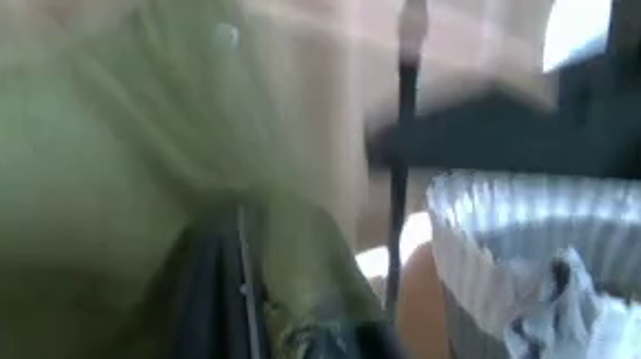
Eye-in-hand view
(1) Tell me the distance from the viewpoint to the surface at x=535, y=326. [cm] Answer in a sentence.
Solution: The camera is separated from the surface at x=535, y=326 by 90.2 cm.
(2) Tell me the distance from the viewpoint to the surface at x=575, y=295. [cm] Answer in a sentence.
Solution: The camera is separated from the surface at x=575, y=295 by 90.6 cm.
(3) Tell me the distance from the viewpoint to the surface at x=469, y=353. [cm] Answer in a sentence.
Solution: The camera is separated from the surface at x=469, y=353 by 117.7 cm.
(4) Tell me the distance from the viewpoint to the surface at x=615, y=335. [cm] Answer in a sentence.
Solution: The camera is separated from the surface at x=615, y=335 by 95.6 cm.
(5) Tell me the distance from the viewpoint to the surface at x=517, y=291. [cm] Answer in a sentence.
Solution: The camera is separated from the surface at x=517, y=291 by 93.3 cm.
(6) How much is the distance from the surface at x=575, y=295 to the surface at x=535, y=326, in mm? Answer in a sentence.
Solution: Going straight from the surface at x=575, y=295 to the surface at x=535, y=326 covers 59 mm.
